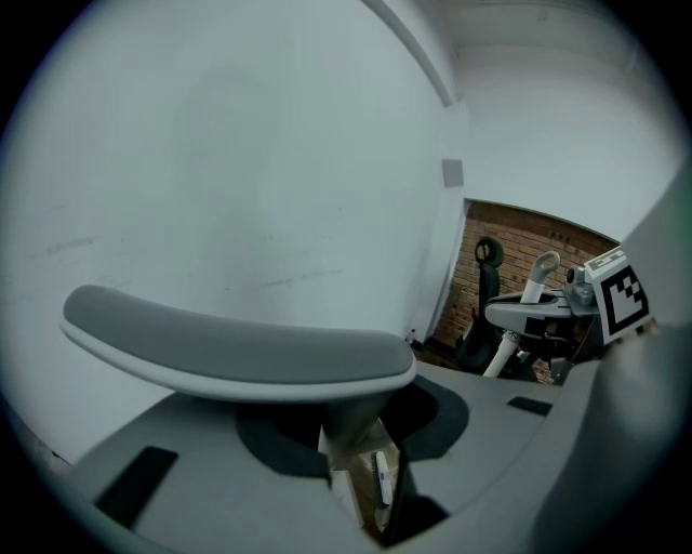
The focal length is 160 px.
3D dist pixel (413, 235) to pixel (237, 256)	85.8 cm
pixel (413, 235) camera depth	87.8 cm
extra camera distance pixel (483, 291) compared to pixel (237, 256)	42.9 cm
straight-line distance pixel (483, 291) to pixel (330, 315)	82.4 cm
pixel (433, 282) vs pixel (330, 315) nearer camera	pixel (330, 315)
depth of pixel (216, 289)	29.1 cm
